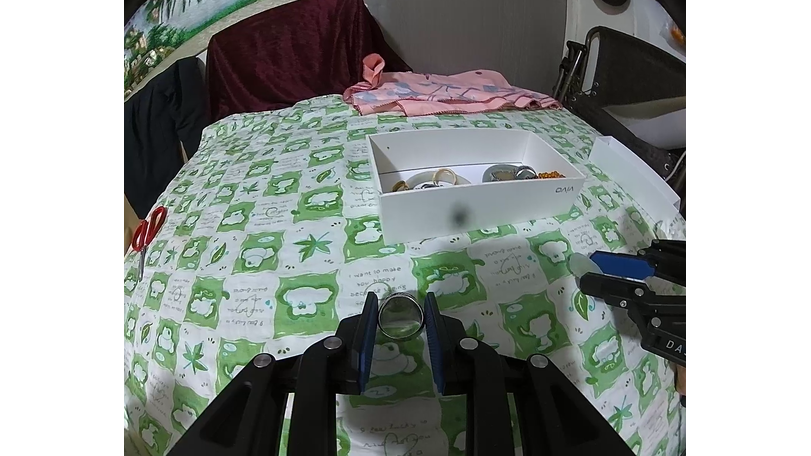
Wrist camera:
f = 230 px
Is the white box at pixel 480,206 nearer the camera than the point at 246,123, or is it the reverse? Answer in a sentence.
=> When the white box at pixel 480,206 and the point at 246,123 are compared by distance to the camera, the closer is the white box at pixel 480,206.
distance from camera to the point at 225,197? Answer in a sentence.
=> Looking through the camera, the point at 225,197 is about 0.219 m away.
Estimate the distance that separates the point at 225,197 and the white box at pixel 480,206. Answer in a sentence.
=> The vector from the point at 225,197 to the white box at pixel 480,206 has a length of 0.277 m.
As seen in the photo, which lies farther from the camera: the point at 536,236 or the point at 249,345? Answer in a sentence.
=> Ranking the point at 536,236 and the point at 249,345 by depth, the farther comes out as the point at 536,236.
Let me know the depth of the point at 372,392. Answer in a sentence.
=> From where the picture was taken, the point at 372,392 is about 0.098 m away.
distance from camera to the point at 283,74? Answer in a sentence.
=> The depth at the point at 283,74 is 0.416 m.
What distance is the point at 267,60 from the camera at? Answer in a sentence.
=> From the viewpoint of this photo, the point at 267,60 is 0.378 m away.
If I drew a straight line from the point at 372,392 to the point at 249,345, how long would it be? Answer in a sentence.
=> The segment joining the point at 372,392 and the point at 249,345 has a length of 0.084 m.
